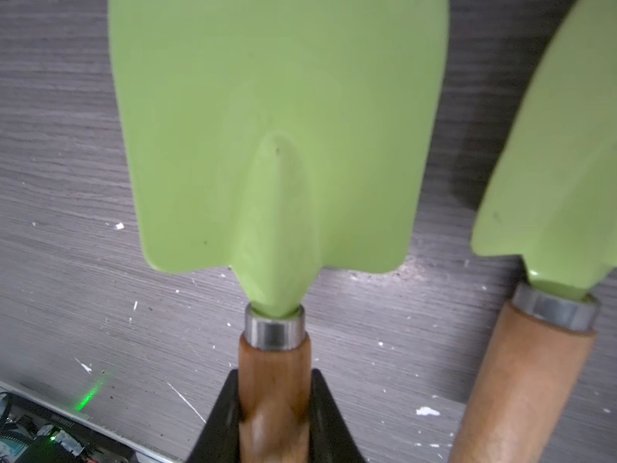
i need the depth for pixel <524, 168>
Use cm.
8.1cm or so.
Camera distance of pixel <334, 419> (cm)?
7.0cm or so.
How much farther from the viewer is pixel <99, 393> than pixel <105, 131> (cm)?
It's 12.4cm farther away.
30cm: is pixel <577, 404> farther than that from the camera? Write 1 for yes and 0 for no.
0
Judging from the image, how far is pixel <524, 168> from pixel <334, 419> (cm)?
They're about 8.4cm apart.
